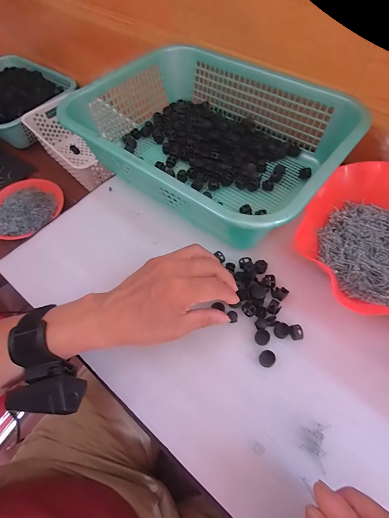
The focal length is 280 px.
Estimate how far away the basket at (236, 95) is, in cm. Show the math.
Edge pixels: (83, 86), (295, 217)
Real size ~ 38.7 cm
Size in the image = sqrt((295 - 83)**2 + (217 - 86)**2) = 249 px
Depth = focal length * real size / size in the image = 280 * 38.7 / 249 = 43.5 cm
